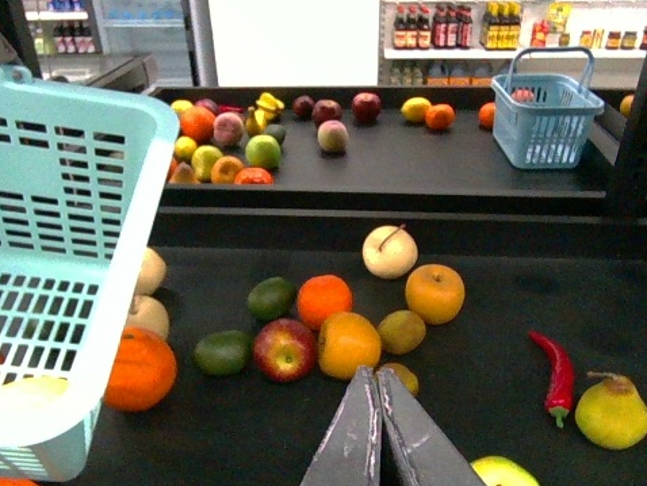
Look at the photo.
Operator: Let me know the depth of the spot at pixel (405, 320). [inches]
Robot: 29.9 in
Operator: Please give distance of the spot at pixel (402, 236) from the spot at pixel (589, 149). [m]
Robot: 0.798 m
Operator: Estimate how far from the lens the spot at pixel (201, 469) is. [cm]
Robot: 58.3 cm
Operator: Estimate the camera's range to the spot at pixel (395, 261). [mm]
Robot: 905 mm
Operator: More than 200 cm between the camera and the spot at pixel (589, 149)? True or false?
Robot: false
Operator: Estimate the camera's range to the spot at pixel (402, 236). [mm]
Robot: 926 mm
